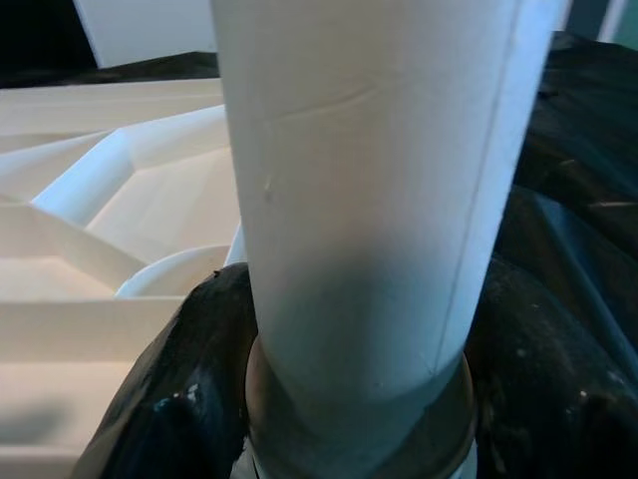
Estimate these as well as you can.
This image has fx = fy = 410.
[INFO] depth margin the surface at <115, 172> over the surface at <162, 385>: 0.177 meters
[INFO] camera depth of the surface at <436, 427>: 0.064 meters
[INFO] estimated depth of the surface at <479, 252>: 0.054 meters
